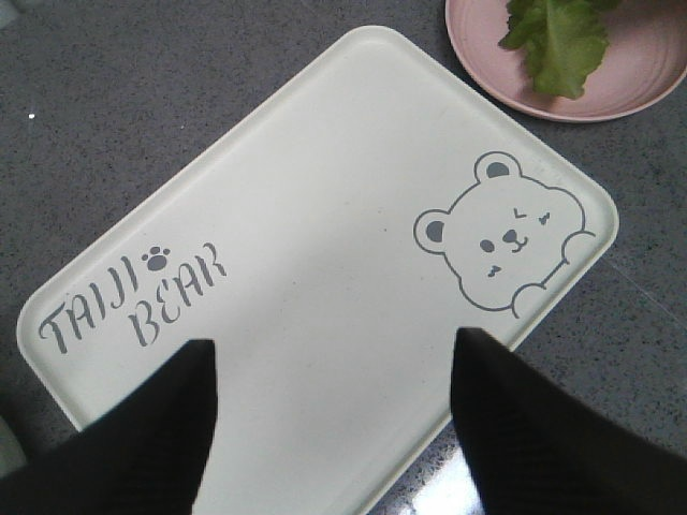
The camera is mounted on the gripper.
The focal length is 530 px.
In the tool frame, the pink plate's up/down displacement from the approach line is 0.04 m up.
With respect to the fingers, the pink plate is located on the right.
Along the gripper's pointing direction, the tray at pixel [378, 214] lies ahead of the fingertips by 0.28 m.
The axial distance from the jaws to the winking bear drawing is 0.26 m.
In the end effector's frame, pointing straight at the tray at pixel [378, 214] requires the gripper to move down.
